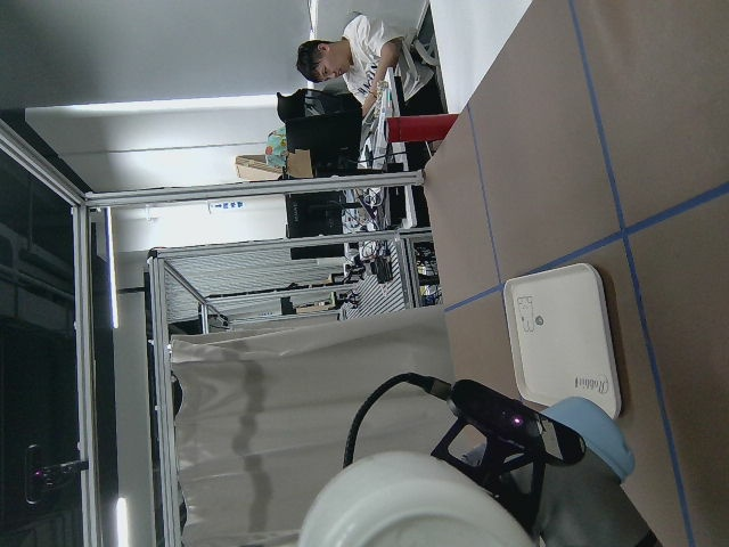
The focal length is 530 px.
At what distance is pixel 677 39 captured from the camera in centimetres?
54.3

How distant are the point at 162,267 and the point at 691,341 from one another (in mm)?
1860

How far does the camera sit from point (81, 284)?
1.313m

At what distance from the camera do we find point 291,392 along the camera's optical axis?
6.317 ft

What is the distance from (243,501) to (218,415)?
30.7 cm

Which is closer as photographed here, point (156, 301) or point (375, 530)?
point (375, 530)

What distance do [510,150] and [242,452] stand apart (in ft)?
4.693

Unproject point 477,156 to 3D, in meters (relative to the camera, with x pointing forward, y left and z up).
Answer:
(1.102, -0.234, 0.241)

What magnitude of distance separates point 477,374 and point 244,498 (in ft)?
3.450

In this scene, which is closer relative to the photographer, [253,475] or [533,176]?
[533,176]

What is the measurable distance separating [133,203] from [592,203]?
115.6cm

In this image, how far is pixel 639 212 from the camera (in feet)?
2.056

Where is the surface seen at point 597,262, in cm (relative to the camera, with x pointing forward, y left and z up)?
(72.2, -31.7, 1.3)

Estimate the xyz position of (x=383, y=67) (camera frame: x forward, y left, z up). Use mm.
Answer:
(2371, -78, 918)

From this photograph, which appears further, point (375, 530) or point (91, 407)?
point (91, 407)

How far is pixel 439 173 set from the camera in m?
1.373

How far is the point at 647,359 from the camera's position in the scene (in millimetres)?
639

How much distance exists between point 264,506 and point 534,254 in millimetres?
1402

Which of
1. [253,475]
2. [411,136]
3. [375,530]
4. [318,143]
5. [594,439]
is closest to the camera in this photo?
[375,530]

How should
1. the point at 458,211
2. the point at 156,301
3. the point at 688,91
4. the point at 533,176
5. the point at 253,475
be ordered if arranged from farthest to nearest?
1. the point at 156,301
2. the point at 253,475
3. the point at 458,211
4. the point at 533,176
5. the point at 688,91

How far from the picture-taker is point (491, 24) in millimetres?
1204

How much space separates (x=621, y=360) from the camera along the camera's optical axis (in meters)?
0.689

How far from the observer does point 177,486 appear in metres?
1.799
